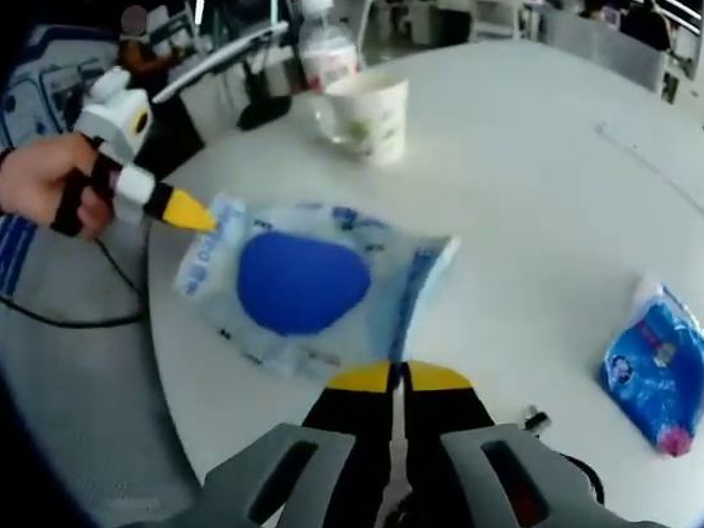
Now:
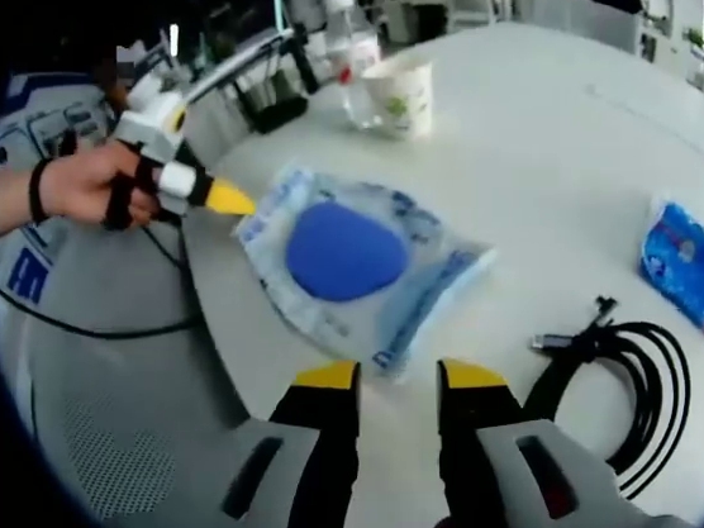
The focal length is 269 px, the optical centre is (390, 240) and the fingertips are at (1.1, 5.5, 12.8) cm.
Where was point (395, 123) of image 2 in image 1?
[357, 147]
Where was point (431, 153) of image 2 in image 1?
[400, 182]
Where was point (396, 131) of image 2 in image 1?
[360, 155]
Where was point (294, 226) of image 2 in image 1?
[237, 264]
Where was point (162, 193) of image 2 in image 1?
[118, 198]
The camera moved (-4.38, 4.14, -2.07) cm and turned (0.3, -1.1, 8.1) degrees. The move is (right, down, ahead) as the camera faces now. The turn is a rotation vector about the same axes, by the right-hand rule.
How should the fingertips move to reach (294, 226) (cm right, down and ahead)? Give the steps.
Same point in image 1: (237, 264)
Lens distortion: too large to triangulate
Estimated depth ≈ 22.9 cm
Right of the camera ≈ -8.6 cm
Down from the camera ≈ -1.3 cm
Offset = (right, down, depth) - fingertips = (-8.6, -1.3, 22.9) - (1.1, 5.5, 12.8) = (-9.7, -6.8, 10.1) cm
Would the fingertips close on that exact spot? no
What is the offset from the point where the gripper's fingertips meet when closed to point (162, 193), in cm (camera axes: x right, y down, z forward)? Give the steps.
Same point in image 1: (118, 198)
Lens distortion: too large to triangulate
Estimated depth ≈ 17.6 cm
Right of the camera ≈ -20.7 cm
Down from the camera ≈ -4.3 cm
Offset = (right, down, depth) - fingertips = (-20.7, -4.3, 17.6) - (1.1, 5.5, 12.8) = (-21.8, -9.8, 4.8) cm
Would the fingertips close on that exact spot? no
